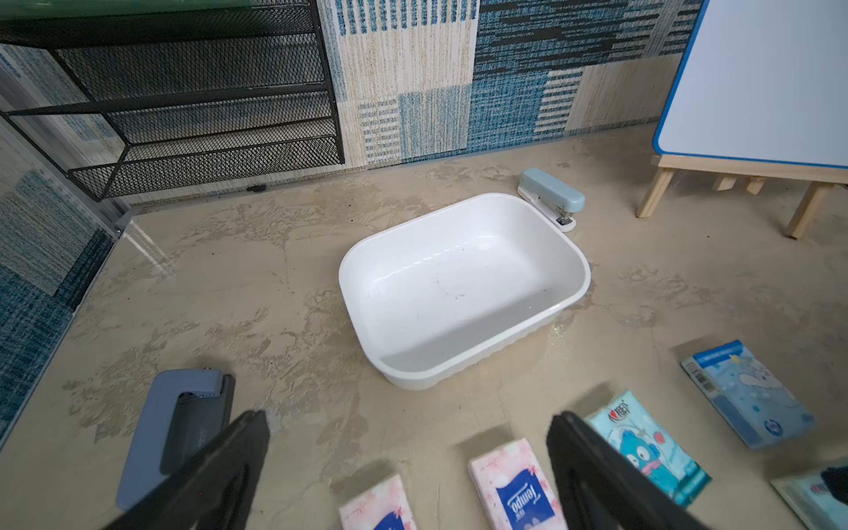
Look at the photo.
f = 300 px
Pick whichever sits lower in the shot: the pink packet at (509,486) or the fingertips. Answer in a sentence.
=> The pink packet at (509,486) is lower in the shot.
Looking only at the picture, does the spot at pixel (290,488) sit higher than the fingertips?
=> No.
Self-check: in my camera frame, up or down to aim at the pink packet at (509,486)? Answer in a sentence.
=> Shift down, then it points at the pink packet at (509,486).
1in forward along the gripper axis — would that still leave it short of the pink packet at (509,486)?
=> yes
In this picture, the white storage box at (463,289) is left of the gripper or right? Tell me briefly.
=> Right.
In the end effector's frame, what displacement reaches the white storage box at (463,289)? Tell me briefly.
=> Move the gripper 2.5in right, 4.2in down and 9.4in forward.
